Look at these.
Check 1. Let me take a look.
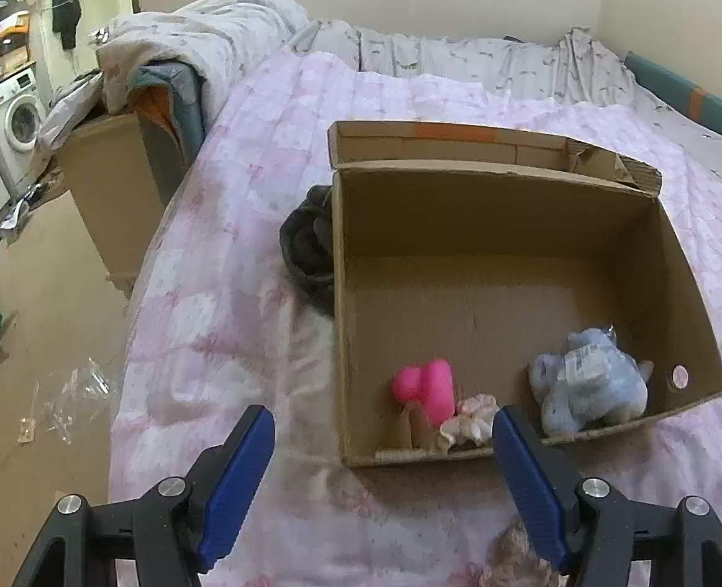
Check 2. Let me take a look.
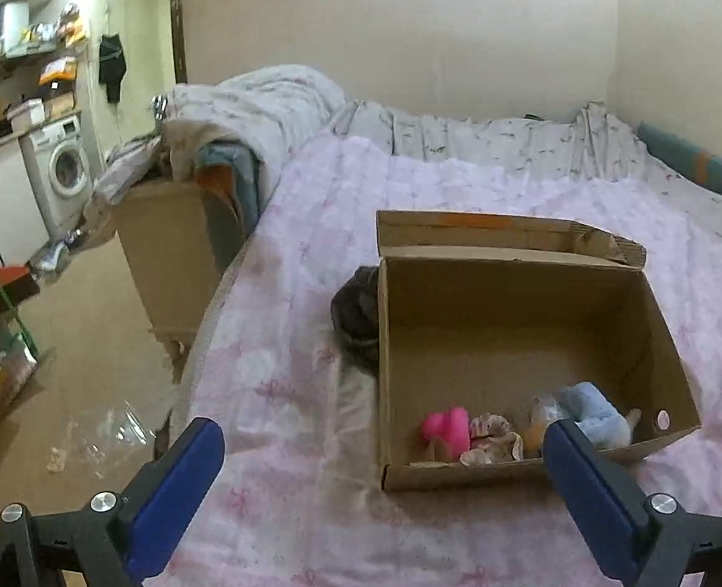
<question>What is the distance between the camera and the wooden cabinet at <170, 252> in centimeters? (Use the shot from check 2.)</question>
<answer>I'd estimate 86.4 centimeters.</answer>
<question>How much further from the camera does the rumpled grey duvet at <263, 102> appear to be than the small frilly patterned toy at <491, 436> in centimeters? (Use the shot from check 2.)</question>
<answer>46.6 centimeters, approximately.</answer>
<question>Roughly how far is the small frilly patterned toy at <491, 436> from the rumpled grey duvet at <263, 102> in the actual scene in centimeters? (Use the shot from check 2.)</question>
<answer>Estimated: 80.0 centimeters.</answer>
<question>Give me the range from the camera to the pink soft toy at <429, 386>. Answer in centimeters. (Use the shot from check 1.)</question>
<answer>It's about 24.2 centimeters away.</answer>
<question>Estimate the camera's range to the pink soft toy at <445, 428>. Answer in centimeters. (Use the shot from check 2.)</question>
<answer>30.4 centimeters or so.</answer>
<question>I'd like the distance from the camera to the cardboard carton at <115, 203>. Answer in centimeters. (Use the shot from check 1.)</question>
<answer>74.3 centimeters, roughly.</answer>
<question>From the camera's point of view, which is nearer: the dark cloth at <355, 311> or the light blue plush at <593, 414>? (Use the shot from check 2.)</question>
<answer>It looks like the light blue plush is nearer.</answer>
